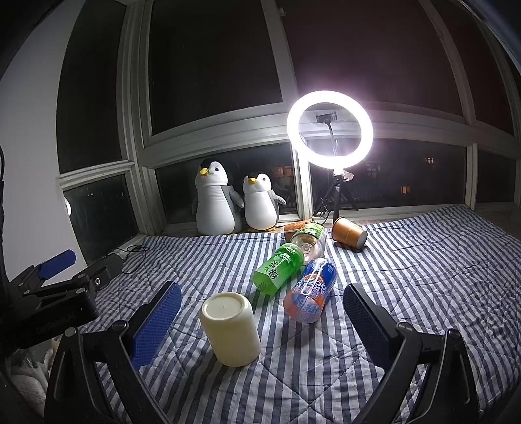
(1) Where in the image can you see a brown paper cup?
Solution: (x=348, y=233)
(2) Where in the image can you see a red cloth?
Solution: No red cloth in view, so I can't say.
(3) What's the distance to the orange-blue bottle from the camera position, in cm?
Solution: From where the picture was taken, the orange-blue bottle is about 29.8 cm away.
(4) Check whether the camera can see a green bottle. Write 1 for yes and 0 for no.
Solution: 1
